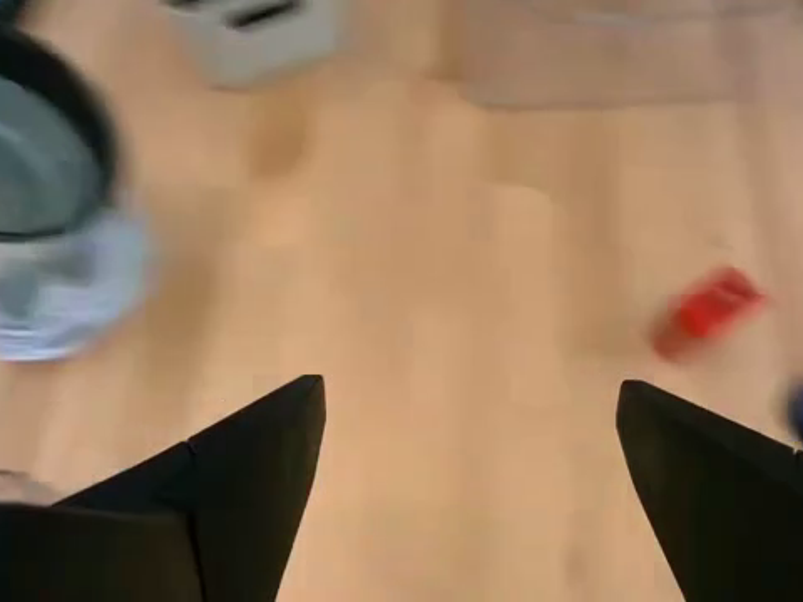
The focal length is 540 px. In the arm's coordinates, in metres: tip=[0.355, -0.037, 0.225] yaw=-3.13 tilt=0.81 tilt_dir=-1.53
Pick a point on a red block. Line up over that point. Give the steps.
Red block: at (710, 310)
Where the gripper would land: (450, 514)
Error right in the image ≈ 0.147 m
Error up in the image ≈ 0.098 m
Image right, in the arm's axes = (cos(yaw), sin(yaw)) = (cos(-3.13), sin(-3.13)) = (-1.000, -0.012)
Image up, in the arm's axes = (-sin(yaw), cos(yaw)) = (0.012, -1.000)
Move = error right * image right + error up * image up = 0.147 * (-1.000, -0.012) + 0.098 * (0.012, -1.000) = (-0.146, -0.100) m
New position = tip + move = (0.355, -0.037) + (-0.146, -0.100) = (0.209, -0.137) m
Length of the move = sqrt((-0.146)^2 + (-0.100)^2) = 0.177 m
Already lined up (within 0.02 m)? 0.177 >= 0.02, so no
